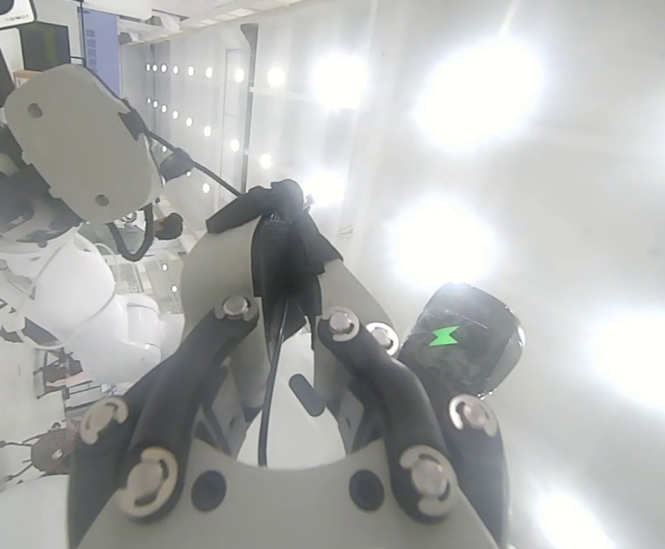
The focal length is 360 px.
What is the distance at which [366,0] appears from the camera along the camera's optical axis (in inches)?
180.05

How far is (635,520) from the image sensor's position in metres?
3.840

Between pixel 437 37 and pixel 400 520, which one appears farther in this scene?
pixel 437 37

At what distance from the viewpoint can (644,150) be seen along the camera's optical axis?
3.436 m

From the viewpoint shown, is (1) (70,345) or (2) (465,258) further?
(2) (465,258)

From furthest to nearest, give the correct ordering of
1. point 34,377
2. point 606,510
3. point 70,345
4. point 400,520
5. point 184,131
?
point 184,131
point 34,377
point 606,510
point 70,345
point 400,520

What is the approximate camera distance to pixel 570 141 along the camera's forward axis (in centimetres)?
373.0

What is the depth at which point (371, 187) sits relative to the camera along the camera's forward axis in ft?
16.422

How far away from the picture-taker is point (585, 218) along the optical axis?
376.2 cm

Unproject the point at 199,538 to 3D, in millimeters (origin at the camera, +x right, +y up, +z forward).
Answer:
(-22, -41, 62)

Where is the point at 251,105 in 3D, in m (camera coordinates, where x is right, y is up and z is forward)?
(-1.489, 3.079, 6.113)

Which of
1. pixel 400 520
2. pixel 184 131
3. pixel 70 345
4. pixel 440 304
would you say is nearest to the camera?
pixel 400 520

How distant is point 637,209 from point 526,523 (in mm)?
3372

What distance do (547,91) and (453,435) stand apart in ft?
15.384

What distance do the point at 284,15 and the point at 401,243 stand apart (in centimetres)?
418.6

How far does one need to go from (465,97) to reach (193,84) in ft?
16.659

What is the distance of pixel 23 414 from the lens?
12.650 ft

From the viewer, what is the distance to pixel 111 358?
0.405 metres

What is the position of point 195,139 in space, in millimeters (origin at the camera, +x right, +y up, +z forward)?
(-2754, 2710, 6722)

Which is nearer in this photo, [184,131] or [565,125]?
[565,125]

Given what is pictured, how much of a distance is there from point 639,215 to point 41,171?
4.460 metres

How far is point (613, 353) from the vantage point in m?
3.805

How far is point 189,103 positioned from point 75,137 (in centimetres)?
775.4
